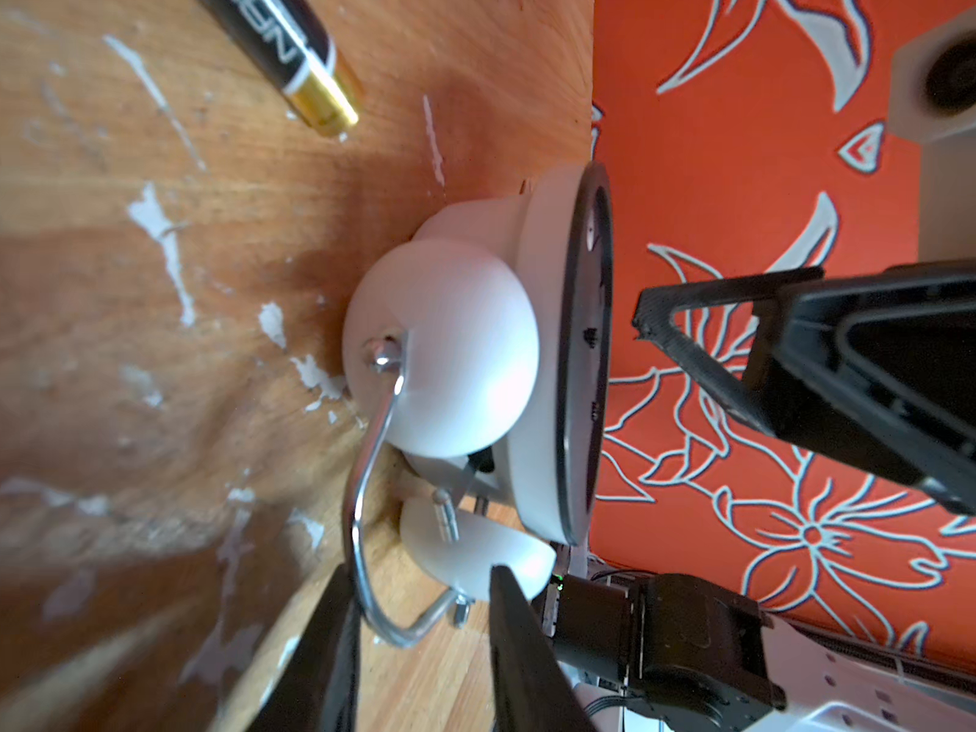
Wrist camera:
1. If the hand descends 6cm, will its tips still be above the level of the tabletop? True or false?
false
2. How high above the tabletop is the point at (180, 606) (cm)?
about 0.0cm
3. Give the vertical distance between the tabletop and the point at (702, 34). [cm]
about 10.1cm
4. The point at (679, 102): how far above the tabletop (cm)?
about 8.5cm
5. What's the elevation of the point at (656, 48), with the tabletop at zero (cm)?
about 5.8cm
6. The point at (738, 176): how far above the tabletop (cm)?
about 14.9cm
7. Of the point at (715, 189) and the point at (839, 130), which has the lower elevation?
the point at (715, 189)
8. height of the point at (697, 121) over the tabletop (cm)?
about 10.4cm
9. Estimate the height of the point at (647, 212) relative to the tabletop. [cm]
about 5.9cm
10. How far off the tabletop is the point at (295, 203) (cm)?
about 0.0cm
